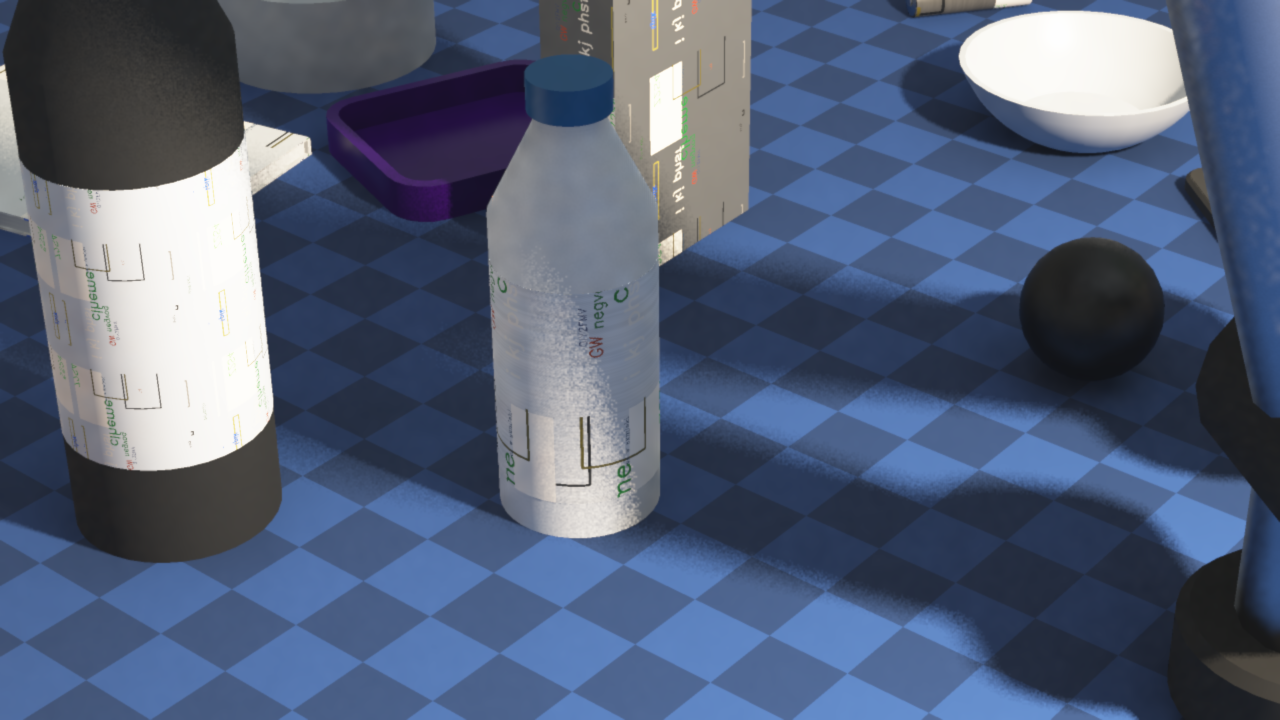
Please identify which of the ball at [1091, 309] and the tray at [433, 140] is nearest the camera.
Answer: The ball
From the camera, how far is the bowl at [1077, 78]?
Answer: 1.204 m
i need the depth for the bottle at [575, 313]
Answer: 0.842 m
How far is the surface at [1070, 200] from where the picture was taken?
Answer: 1.112 m
How distant is the ball at [1091, 309] from the tray at [433, 140]?
Answer: 0.360 m
Give me the range from the camera to the surface at [160, 169].
Answer: 0.803 m
